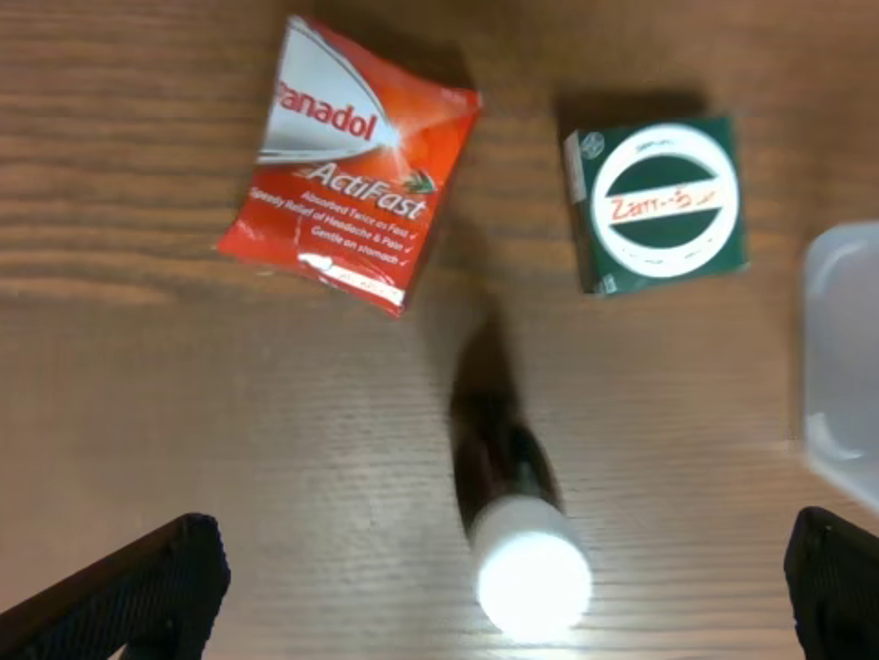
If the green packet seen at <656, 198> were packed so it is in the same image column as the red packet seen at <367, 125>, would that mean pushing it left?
Yes.
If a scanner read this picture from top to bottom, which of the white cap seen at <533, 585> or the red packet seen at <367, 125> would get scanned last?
The white cap.
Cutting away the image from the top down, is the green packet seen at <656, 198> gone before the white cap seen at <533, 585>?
Yes.
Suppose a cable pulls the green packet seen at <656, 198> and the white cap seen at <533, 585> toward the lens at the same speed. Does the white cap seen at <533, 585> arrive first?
Yes.
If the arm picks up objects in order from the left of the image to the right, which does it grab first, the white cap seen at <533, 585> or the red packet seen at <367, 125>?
The red packet.
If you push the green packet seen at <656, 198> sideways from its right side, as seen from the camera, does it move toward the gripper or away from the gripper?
Toward the gripper.
